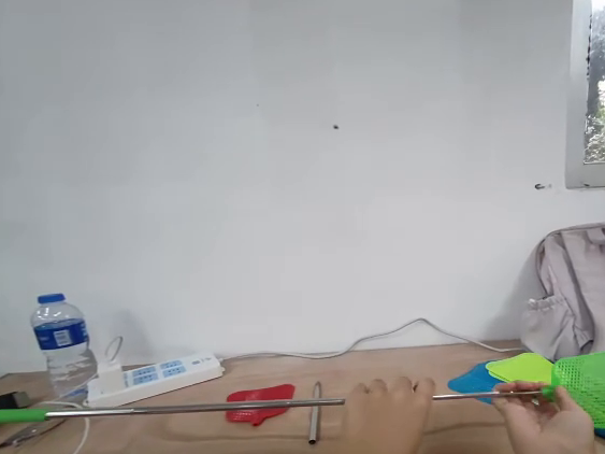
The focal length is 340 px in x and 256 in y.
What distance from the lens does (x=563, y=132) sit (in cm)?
64.3

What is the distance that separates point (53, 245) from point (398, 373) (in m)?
0.749

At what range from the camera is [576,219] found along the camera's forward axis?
63.7 cm

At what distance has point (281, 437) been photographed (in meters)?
0.424

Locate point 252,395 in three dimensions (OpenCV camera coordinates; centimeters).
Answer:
(-8.4, 37.2, 55.4)

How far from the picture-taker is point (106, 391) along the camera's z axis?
59.4 cm

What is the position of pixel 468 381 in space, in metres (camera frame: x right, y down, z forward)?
(0.270, 0.336, 0.480)

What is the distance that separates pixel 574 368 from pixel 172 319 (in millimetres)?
727

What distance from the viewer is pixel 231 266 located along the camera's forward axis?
71.0 centimetres

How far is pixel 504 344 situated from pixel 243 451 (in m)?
0.541

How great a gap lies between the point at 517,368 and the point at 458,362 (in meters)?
0.104

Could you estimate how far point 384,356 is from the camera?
0.643 meters

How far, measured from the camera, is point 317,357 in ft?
2.261

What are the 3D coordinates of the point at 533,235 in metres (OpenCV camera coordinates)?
(0.482, 0.019, 0.638)

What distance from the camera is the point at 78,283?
809mm

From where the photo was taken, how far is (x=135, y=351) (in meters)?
0.779
